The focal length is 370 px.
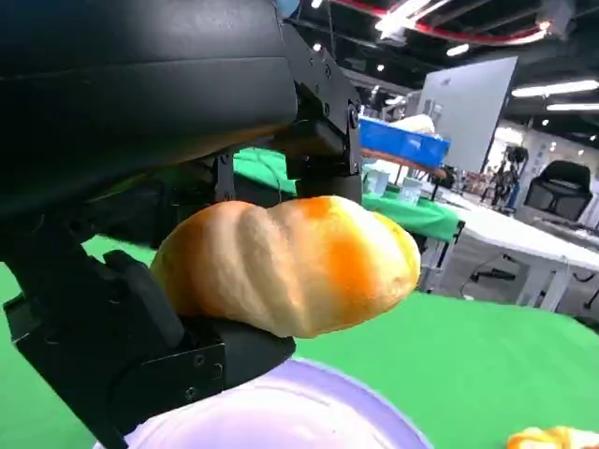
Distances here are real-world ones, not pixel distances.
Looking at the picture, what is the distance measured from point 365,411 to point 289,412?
53 millimetres

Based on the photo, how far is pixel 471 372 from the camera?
1.239 ft

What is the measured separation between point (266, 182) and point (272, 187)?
1.9 centimetres

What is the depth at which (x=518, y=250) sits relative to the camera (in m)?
0.960

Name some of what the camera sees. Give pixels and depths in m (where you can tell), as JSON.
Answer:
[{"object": "blue bin", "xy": [402, 140], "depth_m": 0.931}, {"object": "bread", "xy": [291, 263]}, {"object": "plate", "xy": [282, 412], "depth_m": 0.257}]

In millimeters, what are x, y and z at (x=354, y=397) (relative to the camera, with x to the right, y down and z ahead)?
(36, 125, 267)

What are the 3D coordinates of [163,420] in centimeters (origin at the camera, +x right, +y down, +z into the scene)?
(-8.6, 11.9, 22.3)

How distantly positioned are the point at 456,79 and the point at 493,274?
2.130 metres

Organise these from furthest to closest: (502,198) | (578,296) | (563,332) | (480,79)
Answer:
(502,198)
(578,296)
(480,79)
(563,332)

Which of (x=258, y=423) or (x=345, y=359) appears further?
(x=345, y=359)

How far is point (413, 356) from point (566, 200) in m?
2.693

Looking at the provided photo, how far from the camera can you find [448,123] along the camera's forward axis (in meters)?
1.280

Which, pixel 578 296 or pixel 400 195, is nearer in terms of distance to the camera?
pixel 400 195

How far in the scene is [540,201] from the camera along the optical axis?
102.52 inches

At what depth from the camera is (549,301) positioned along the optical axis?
3.559ft

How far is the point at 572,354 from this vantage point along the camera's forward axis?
1.582 ft

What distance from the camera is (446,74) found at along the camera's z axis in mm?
1362

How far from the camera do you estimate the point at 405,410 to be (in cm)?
29.7
